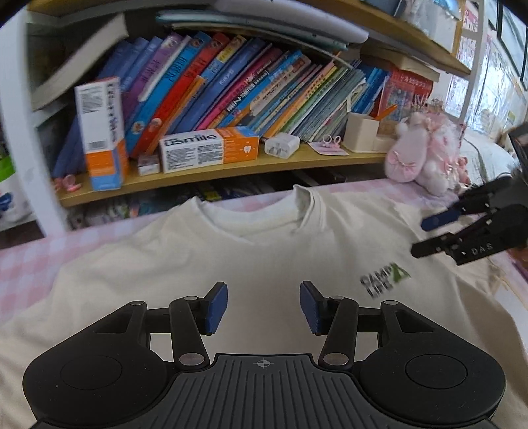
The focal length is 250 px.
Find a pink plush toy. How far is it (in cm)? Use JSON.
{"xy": [426, 155], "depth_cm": 41.3}
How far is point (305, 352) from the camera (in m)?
0.187
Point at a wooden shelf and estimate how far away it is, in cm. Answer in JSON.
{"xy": [231, 168], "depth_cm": 34.4}
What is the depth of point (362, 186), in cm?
42.2
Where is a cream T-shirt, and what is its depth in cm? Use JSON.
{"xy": [264, 261], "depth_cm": 26.0}
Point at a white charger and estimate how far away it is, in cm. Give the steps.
Pixel: (282, 144)
Edges: (264, 141), (298, 149)
Size in pixels = √((298 - 264)² + (149 - 141)²) = 35 px
Actual size ≈ 5.7 cm
Distance from the camera = focal length · actual size / size in pixels = 250 · 5.7 / 35 = 40.7 cm
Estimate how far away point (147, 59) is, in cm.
25.2
